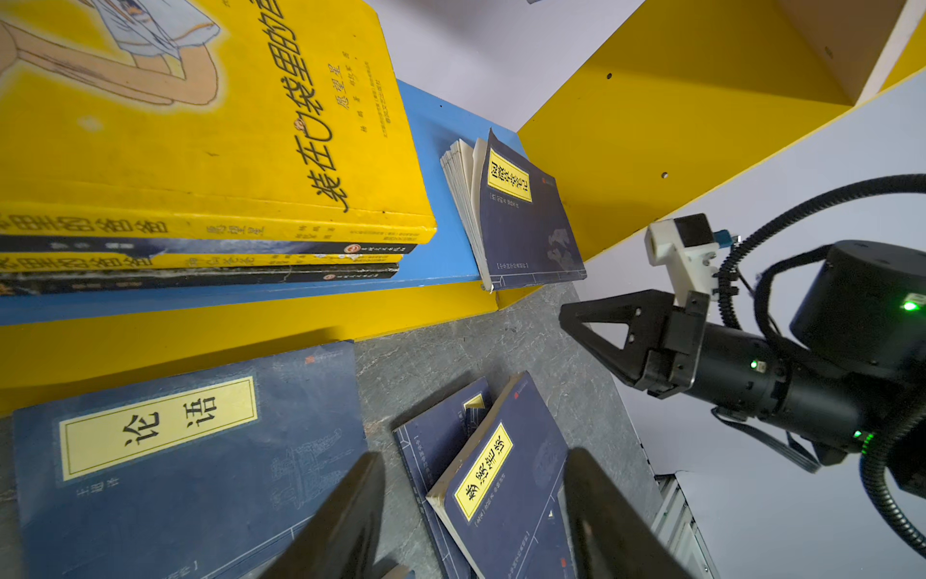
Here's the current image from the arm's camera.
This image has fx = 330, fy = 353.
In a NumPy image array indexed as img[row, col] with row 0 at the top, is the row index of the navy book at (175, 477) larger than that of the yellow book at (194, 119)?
Yes.
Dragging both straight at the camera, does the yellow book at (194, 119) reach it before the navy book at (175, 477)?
Yes.
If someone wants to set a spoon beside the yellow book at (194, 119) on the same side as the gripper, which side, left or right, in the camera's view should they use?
Right.
